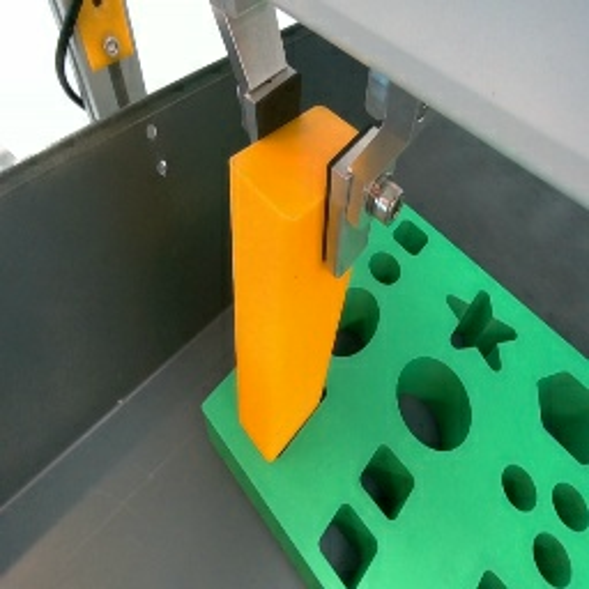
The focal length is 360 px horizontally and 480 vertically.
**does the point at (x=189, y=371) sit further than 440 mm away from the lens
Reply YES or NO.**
NO.

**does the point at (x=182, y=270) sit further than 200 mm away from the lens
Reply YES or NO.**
YES.

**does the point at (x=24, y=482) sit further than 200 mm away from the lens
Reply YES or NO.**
YES.

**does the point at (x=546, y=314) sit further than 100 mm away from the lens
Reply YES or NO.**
YES.

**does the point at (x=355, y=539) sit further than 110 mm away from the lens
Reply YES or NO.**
YES.

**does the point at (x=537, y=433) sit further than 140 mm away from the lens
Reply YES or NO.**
YES.

